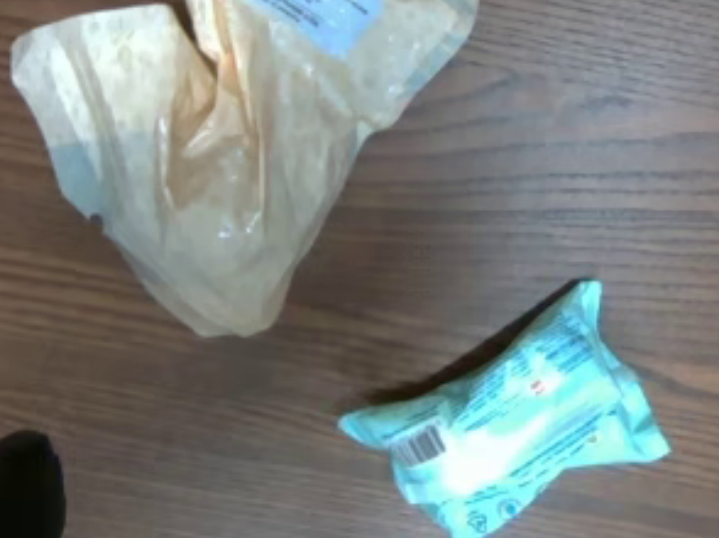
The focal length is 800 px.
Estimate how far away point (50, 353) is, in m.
0.367
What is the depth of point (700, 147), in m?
0.379
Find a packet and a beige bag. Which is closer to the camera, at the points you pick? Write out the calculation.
Packet: at (546, 414), depth ~ 34.0 cm
Beige bag: at (204, 135), depth ~ 30.7 cm
Depths: 30.7 < 34.0
Answer: beige bag
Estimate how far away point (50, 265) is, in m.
0.364
